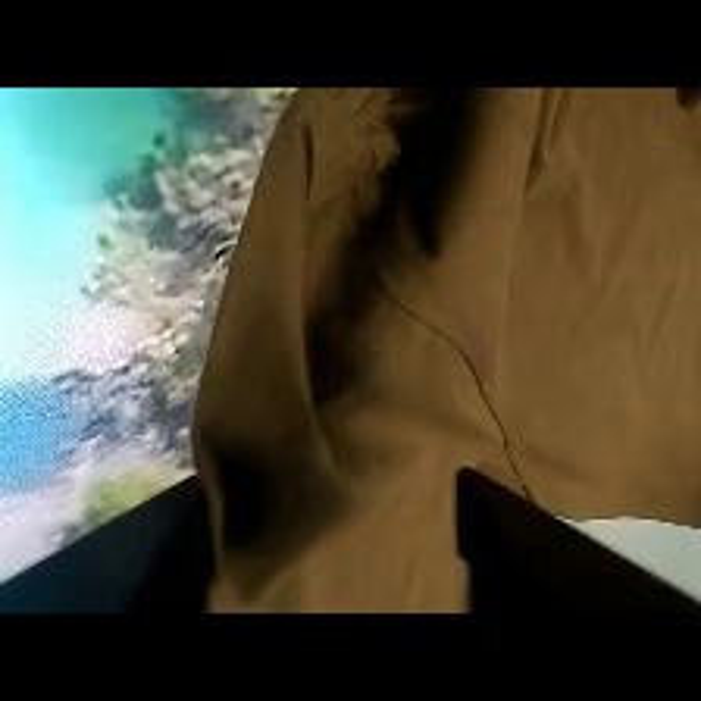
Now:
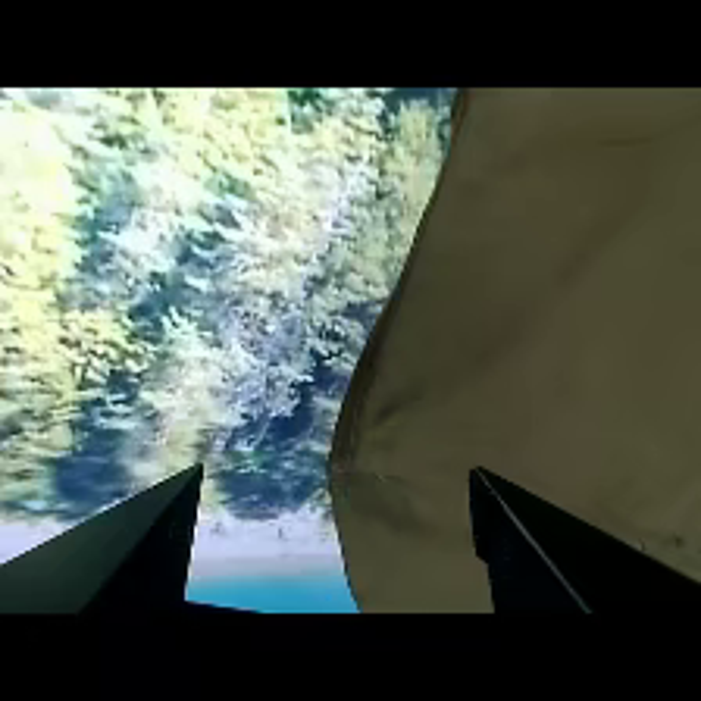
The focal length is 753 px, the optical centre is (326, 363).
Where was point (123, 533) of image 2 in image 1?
on the gripper
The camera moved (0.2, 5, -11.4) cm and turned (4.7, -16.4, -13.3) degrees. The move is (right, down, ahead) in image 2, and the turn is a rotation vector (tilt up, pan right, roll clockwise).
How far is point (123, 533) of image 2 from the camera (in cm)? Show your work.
Same point in image 1: it moves with the camera, so can't triangulate
Estimated depth ≈ 11.4 cm
